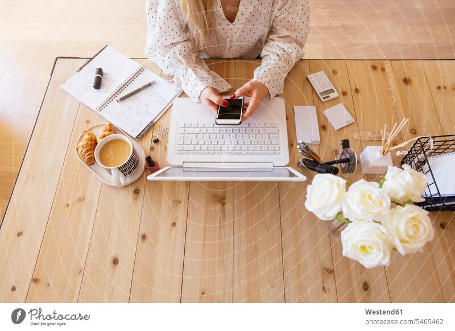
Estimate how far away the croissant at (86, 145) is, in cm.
88.5
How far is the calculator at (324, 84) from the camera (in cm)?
101.7
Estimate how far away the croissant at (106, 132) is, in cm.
90.9
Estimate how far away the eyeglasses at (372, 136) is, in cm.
93.8
